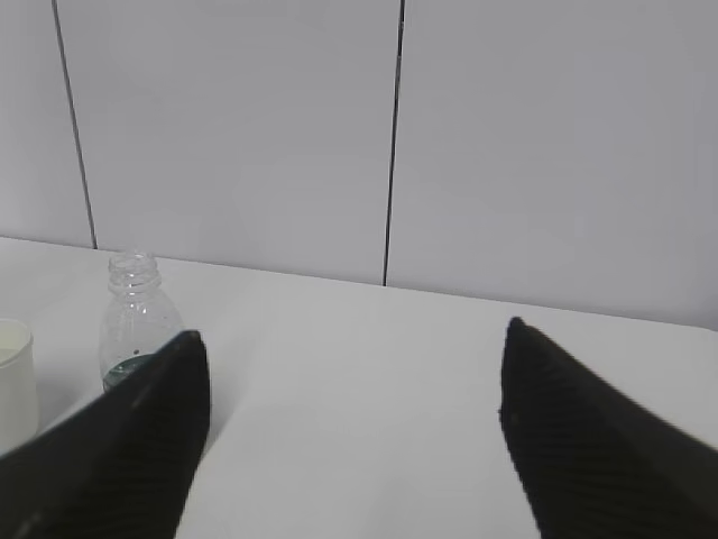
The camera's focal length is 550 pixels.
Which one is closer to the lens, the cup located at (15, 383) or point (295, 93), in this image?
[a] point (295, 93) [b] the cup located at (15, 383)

[b]

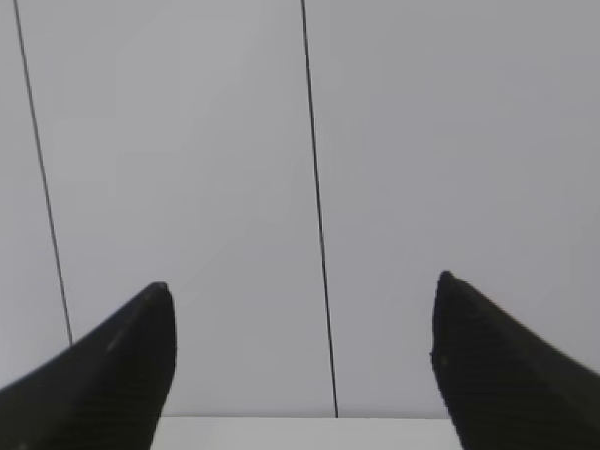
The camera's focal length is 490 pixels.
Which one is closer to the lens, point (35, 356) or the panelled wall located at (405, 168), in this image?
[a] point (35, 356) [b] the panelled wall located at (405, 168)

[b]

